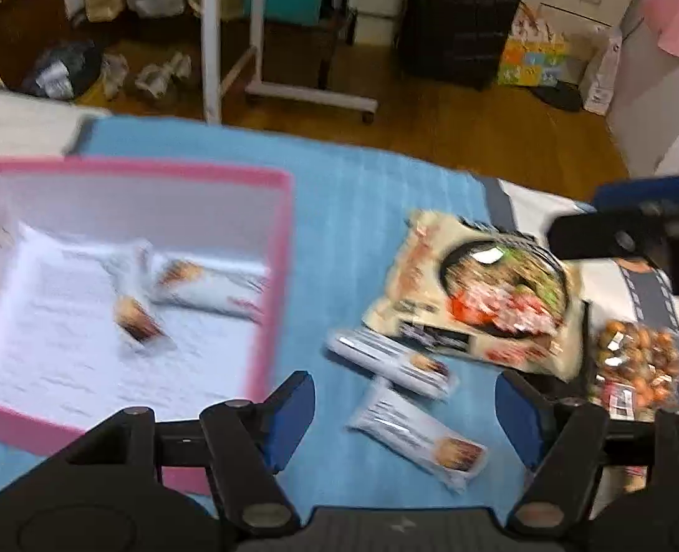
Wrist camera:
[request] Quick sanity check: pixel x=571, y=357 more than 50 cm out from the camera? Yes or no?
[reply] no
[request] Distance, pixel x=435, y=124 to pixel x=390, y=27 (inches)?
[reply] Around 19.5 in.
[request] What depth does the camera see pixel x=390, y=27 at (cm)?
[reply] It's about 151.2 cm away.
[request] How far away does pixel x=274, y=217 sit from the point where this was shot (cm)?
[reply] Roughly 35.4 cm from the viewpoint.
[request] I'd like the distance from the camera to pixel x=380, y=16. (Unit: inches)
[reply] 58.4 in, roughly.
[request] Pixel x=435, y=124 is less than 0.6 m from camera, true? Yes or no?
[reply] no
